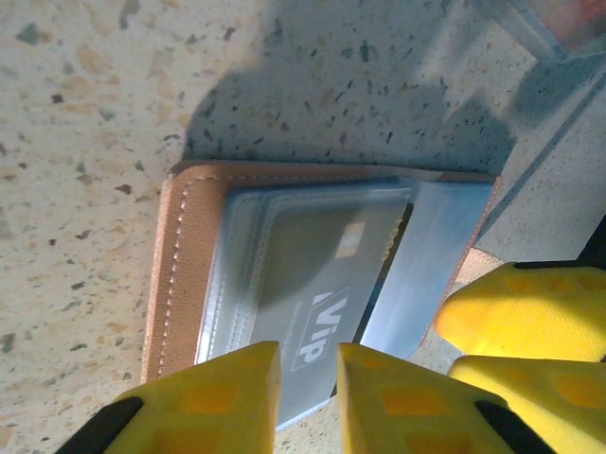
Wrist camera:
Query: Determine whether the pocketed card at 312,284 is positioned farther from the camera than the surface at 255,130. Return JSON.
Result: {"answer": true}
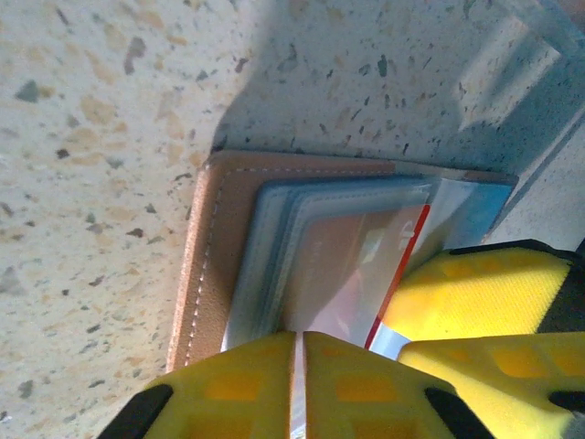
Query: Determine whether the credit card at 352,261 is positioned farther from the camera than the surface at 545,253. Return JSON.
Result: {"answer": false}
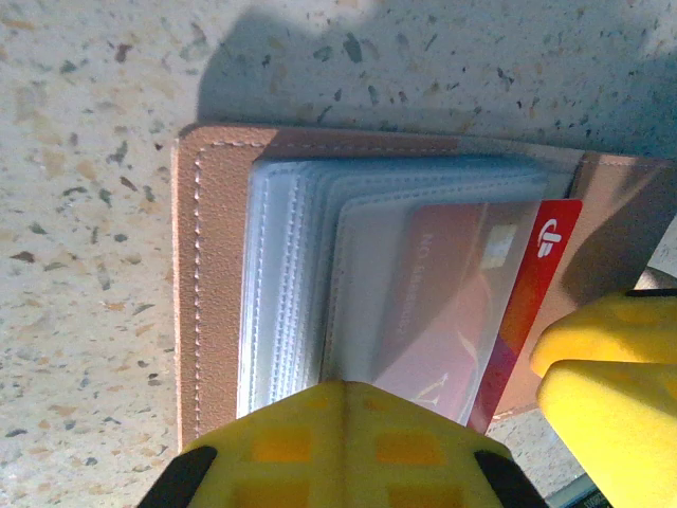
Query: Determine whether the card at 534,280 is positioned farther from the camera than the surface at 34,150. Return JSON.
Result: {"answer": true}
